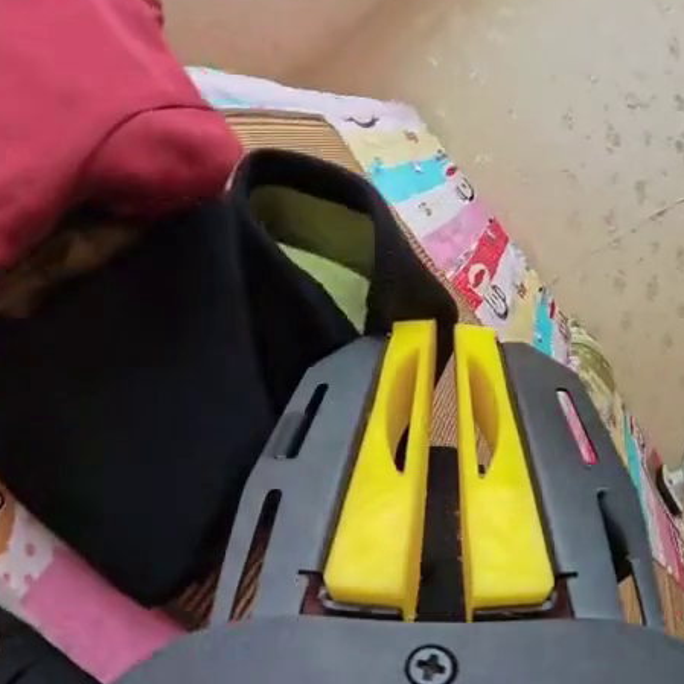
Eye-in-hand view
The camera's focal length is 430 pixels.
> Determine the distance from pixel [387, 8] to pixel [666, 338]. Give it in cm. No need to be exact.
approx 236 centimetres
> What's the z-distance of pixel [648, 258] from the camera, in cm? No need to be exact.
It's about 175 centimetres away.
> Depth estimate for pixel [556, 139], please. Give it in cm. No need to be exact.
Depth: 178 centimetres.
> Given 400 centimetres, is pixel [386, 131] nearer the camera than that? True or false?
True.
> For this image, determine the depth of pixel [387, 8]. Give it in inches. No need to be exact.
It's about 75 inches away.
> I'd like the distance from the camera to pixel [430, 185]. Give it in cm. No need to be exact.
It's about 164 centimetres away.
